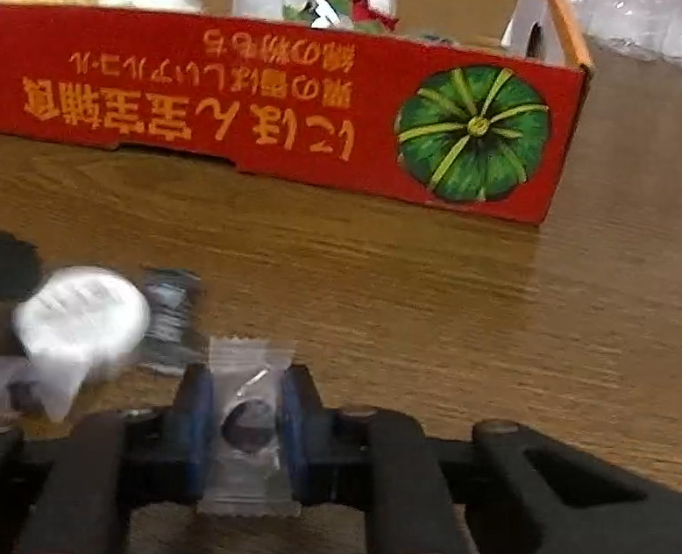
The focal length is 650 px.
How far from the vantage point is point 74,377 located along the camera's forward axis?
0.557 feet

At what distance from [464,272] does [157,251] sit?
0.366 ft

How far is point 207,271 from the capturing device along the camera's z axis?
22.2 cm

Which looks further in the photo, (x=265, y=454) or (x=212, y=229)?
(x=212, y=229)

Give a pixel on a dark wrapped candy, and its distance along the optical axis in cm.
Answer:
[169, 315], 19.5 cm

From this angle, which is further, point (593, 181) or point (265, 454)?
point (593, 181)

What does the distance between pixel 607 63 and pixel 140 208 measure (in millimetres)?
376

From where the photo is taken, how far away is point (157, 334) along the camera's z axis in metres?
0.19

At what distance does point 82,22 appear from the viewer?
0.777 feet

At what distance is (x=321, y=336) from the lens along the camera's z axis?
204 mm

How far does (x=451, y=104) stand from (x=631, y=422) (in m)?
0.13

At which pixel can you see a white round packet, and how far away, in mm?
(81, 323), 177 mm

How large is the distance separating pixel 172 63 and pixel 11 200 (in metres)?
0.09

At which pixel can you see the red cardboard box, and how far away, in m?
[244,113], 0.252 m

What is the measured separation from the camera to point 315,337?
203 mm

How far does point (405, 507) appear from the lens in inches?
2.86

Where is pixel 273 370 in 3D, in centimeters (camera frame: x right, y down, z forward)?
(-1.3, 1.8, 12.5)

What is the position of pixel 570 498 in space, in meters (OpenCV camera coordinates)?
(0.031, 0.030, 0.080)

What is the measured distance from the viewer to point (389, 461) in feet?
0.28

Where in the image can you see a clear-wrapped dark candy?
(248, 424)

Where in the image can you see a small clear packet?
(3, 389)

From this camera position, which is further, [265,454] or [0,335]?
[0,335]
